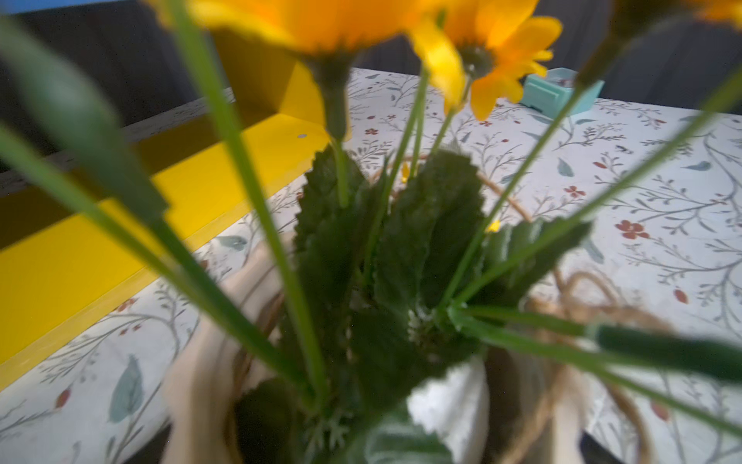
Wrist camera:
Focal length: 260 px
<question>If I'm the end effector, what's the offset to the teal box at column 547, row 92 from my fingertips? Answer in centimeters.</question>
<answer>Right by 20.5 cm, up by 8.7 cm, forward by 27.6 cm.</answer>
